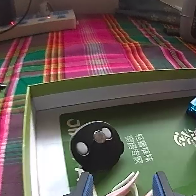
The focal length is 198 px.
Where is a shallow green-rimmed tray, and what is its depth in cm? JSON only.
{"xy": [29, 152], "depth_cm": 14.1}
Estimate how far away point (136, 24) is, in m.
0.42
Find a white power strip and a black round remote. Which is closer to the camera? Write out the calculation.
White power strip: at (19, 29), depth: about 33.1 cm
Black round remote: at (97, 146), depth: about 15.7 cm
Depths: 15.7 < 33.1
Closer: black round remote
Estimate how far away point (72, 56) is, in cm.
28.6
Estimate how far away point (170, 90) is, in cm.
23.7
